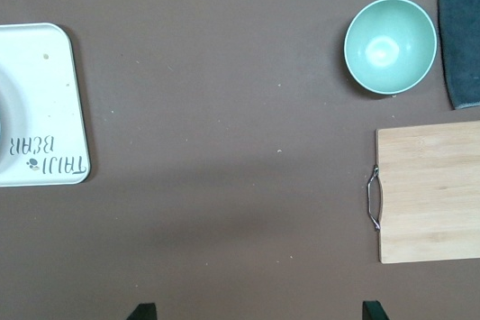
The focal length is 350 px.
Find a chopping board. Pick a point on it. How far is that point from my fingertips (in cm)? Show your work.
Where the fingertips would meet: pixel (260, 307), depth ≈ 16.4 cm
Chopping board: pixel (453, 195), depth ≈ 58.6 cm
Ahead = object depth - fingertip depth = 58.6 - 16.4 = 42.2 cm
Right of the fingertips ≈ 29.7 cm
Down from the fingertips ≈ -3.5 cm
Straight-line distance = √(ahead² + right² + down²) = √(42.2² + 29.7² + (-3.5)²) = 51.7 cm
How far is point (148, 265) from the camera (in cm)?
64.3
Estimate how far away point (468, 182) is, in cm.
58.1
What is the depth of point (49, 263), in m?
0.650
